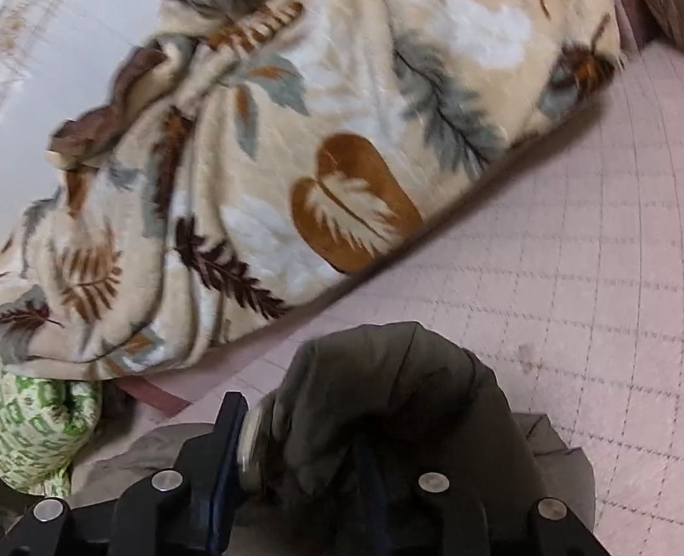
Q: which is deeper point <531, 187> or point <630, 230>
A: Point <531, 187>
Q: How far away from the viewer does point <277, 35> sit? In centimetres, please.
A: 35.0cm
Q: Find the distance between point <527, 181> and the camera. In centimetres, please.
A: 33.4cm
